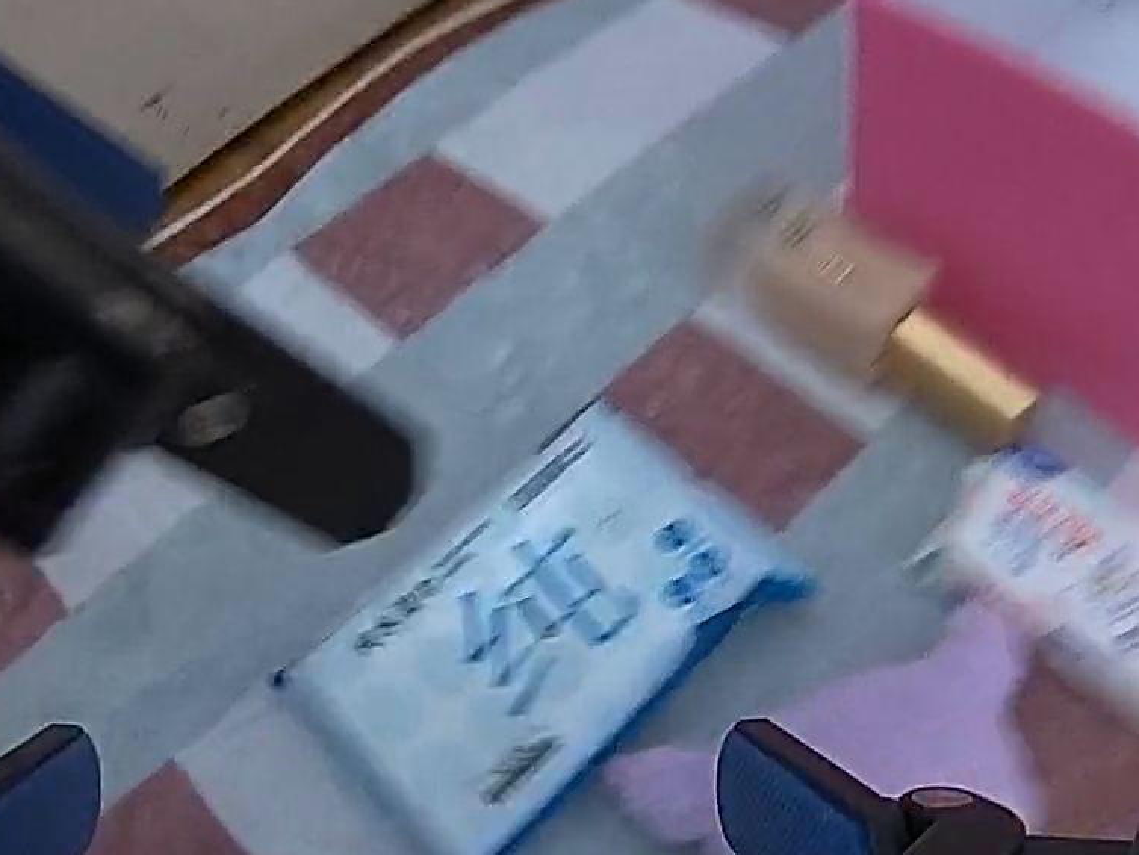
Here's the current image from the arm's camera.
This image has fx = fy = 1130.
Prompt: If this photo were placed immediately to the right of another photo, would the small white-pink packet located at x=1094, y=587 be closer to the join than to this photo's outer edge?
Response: no

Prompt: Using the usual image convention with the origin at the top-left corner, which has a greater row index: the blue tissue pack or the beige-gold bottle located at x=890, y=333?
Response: the blue tissue pack

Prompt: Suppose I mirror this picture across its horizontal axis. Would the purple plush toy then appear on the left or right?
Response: right

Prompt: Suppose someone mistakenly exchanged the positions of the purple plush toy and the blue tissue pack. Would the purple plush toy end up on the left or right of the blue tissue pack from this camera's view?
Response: left

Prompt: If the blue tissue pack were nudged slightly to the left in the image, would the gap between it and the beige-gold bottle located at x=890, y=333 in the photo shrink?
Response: no

